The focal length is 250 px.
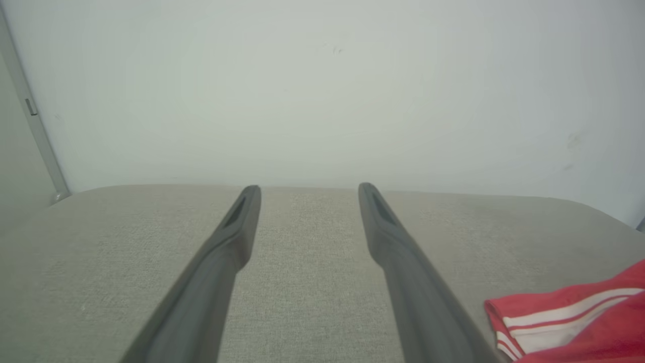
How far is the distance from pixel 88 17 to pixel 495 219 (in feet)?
2.79

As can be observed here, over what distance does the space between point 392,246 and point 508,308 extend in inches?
10.75

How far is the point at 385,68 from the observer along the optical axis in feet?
1.80

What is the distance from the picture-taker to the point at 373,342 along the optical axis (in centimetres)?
21.5

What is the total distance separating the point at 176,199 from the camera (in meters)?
0.40

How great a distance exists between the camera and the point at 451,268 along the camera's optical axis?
0.30 meters

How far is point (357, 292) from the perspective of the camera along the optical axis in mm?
259

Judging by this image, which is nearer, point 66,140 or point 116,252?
point 116,252

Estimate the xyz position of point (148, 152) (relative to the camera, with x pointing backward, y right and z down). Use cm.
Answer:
(-58.8, -41.7, -5.0)

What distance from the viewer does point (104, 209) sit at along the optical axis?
36.2 centimetres

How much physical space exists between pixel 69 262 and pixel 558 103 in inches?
39.81

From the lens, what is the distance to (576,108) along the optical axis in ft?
2.07

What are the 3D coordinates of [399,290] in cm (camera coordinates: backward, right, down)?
(-6.8, 2.2, 3.2)

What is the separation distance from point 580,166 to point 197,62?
1083 millimetres

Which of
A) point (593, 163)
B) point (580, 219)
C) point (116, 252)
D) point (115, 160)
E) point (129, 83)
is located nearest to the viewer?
point (116, 252)

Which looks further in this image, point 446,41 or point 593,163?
point 593,163

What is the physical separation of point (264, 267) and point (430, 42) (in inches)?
21.99

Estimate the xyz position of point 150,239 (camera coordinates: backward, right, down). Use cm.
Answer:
(-30.6, -21.4, 8.4)

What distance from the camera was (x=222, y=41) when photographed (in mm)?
501

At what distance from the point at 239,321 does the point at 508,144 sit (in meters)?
0.76

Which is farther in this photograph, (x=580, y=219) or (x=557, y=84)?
(x=557, y=84)

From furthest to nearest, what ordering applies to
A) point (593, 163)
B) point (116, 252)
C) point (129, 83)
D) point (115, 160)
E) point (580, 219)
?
1. point (593, 163)
2. point (115, 160)
3. point (129, 83)
4. point (580, 219)
5. point (116, 252)

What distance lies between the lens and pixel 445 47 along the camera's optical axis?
0.54 meters
